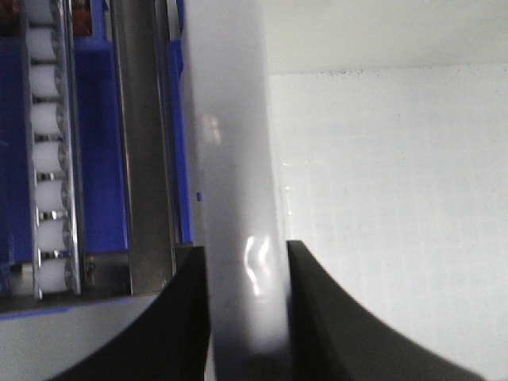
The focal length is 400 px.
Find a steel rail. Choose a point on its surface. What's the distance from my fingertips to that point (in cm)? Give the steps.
Where the fingertips would meet: at (244, 270), depth: about 12.0 cm
Steel rail: at (142, 159), depth: about 33.4 cm
Forward = object depth - fingertip depth = 33.4 - 12.0 = 21.4 cm
Right of the fingertips: about -8.6 cm
Down from the fingertips: about -4.0 cm
Distance = sqrt(forward^2 + right^2 + down^2) = sqrt(21.4^2 + (-8.6)^2 + (-4.0)^2) = 23.4 cm
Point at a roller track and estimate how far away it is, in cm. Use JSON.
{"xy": [48, 159], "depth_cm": 35.4}
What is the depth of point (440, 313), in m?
0.32
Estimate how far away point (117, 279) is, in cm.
37.7
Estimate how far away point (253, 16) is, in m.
0.09
